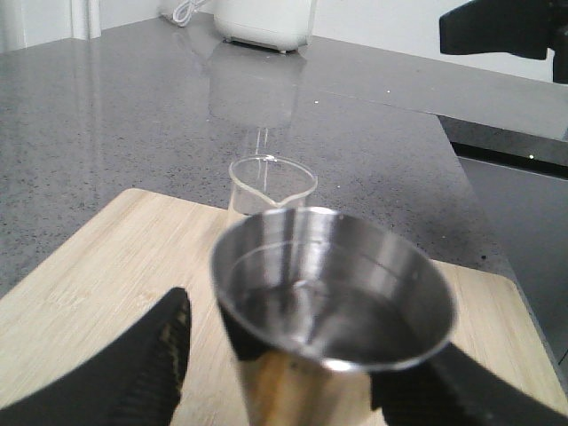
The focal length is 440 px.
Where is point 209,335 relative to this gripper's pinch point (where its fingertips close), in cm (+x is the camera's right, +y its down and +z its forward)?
(-3.5, 3.4, 9.2)

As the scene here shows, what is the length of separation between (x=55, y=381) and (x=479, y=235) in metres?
0.376

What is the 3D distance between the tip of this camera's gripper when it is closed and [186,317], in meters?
0.026

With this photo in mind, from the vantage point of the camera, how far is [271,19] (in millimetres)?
868

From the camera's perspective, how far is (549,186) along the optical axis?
74.9cm

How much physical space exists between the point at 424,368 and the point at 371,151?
0.444 m

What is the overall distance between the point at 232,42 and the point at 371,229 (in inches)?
35.66

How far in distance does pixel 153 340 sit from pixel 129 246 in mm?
175

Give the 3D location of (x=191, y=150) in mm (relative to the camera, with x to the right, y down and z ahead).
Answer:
(-92, -44, 430)

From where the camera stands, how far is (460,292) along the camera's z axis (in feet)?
0.904

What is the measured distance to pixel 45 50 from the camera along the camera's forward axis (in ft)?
2.082

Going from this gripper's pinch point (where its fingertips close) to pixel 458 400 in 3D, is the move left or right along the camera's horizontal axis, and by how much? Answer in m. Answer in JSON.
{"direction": "right", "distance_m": 0.030}

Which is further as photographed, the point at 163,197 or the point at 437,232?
the point at 437,232

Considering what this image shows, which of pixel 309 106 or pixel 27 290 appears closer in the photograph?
pixel 27 290

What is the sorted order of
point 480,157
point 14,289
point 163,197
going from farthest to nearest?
point 480,157, point 163,197, point 14,289

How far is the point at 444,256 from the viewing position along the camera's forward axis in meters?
0.343

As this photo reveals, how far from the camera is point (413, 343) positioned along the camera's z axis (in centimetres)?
9.5

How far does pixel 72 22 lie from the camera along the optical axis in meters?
0.717

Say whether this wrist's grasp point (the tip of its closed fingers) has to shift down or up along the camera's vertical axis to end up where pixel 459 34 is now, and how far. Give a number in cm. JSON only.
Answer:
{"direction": "up", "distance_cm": 12.4}

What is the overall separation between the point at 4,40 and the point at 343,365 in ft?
2.359

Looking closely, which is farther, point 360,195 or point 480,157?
point 480,157

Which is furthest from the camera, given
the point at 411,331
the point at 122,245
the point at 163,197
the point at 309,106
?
the point at 309,106

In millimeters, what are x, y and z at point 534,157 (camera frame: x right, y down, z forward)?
(412, -62, 727)

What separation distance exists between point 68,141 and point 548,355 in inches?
15.72

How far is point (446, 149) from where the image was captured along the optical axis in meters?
0.574

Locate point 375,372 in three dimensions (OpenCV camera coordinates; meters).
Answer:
(0.015, 0.028, 0.070)

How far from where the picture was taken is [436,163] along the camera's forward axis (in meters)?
0.522
